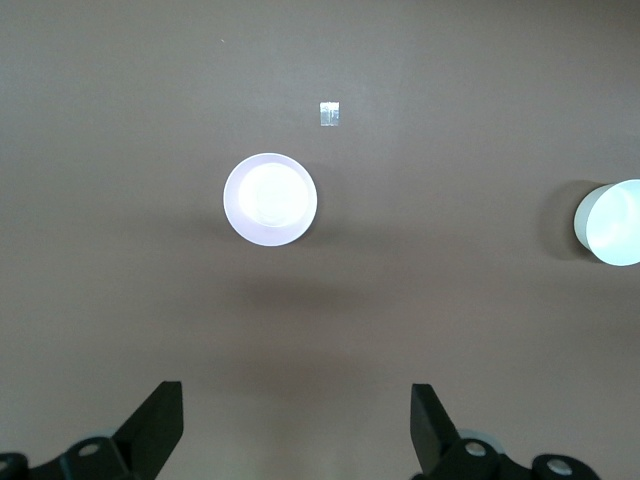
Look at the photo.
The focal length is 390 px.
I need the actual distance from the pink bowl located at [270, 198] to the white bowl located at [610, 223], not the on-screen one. ~48.2cm
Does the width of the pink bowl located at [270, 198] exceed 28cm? no
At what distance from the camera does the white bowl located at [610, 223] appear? ~54.5cm
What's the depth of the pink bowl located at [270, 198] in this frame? ~54.1cm
